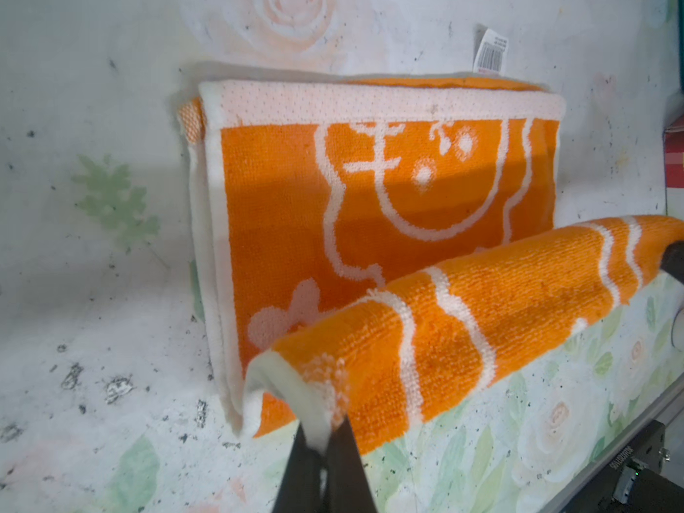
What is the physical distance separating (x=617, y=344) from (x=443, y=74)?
0.335 metres

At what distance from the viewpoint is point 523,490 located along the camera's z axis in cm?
30.3

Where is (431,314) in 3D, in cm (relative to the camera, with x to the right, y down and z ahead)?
(3.1, 1.9, 12.1)

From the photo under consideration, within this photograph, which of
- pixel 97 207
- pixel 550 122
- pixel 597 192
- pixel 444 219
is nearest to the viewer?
pixel 97 207

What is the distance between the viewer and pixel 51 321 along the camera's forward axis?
0.377 ft

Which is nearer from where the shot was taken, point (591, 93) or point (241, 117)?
point (241, 117)

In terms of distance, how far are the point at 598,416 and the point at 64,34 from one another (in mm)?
490

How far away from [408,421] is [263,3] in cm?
16.3

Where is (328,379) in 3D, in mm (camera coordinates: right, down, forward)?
(-4, 28, 83)

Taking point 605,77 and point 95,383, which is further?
point 605,77

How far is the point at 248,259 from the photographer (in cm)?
14.0

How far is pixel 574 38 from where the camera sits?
9.93 inches

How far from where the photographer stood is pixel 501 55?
0.214m

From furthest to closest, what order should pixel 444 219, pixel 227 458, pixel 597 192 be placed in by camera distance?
pixel 597 192, pixel 444 219, pixel 227 458

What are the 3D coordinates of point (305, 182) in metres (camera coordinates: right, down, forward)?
(-0.018, -0.032, 0.149)

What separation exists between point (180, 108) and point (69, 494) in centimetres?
14.8

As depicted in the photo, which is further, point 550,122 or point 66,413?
point 550,122

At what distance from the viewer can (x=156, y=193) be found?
4.96 inches

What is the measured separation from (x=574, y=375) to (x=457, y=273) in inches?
10.72

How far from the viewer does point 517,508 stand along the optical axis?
11.87 inches

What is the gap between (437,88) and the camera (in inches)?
7.17

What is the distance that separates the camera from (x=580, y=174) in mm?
282

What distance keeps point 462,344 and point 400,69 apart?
135 millimetres
